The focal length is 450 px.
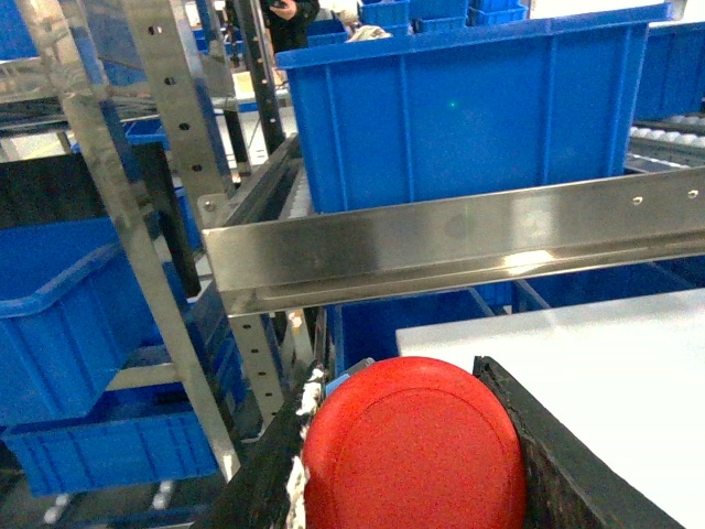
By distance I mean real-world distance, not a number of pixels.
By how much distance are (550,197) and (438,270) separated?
0.437 ft

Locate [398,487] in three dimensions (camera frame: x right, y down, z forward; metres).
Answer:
(0.006, 0.033, 0.071)

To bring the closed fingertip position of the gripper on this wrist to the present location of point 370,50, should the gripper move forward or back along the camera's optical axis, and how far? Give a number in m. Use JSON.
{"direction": "forward", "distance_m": 0.284}

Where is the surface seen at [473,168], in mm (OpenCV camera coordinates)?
(112, -111, 447)

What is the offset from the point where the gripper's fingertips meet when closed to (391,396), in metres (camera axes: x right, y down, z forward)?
(-0.004, -0.003, -0.026)

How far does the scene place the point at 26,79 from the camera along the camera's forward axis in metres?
0.44

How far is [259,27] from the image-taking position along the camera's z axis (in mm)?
949

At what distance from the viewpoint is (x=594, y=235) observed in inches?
18.53

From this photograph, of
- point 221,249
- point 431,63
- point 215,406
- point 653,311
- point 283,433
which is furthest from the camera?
point 215,406

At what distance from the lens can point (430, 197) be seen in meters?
0.46

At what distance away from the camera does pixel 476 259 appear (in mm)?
479

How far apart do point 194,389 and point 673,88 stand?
3.446ft

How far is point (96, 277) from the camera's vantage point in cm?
56.3

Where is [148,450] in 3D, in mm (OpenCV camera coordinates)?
(-431, 348, 901)

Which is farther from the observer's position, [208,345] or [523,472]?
[208,345]

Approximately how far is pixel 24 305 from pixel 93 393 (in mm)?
145

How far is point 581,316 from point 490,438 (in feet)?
1.78

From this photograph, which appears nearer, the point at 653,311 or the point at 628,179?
the point at 628,179

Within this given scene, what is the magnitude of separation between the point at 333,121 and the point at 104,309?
0.39 metres

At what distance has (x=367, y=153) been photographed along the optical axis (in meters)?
0.43

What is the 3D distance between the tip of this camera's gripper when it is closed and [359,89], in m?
0.36

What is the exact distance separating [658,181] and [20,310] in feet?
2.19

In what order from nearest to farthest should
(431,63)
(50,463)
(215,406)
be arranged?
(431,63), (215,406), (50,463)

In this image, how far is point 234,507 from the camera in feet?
0.20

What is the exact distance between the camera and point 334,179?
0.44 metres

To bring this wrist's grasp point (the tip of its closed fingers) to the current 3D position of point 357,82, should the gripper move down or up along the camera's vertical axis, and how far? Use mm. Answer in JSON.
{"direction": "up", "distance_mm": 199}
